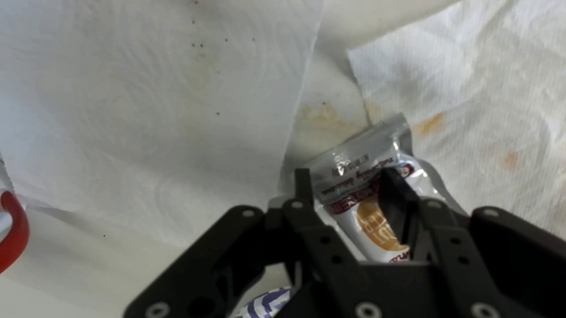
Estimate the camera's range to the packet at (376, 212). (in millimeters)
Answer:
175 millimeters
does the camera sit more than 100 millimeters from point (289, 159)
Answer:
yep
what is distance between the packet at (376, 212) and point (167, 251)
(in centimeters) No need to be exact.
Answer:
16 centimeters
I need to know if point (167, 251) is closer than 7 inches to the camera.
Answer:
nope
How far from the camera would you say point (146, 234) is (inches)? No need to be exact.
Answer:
10 inches
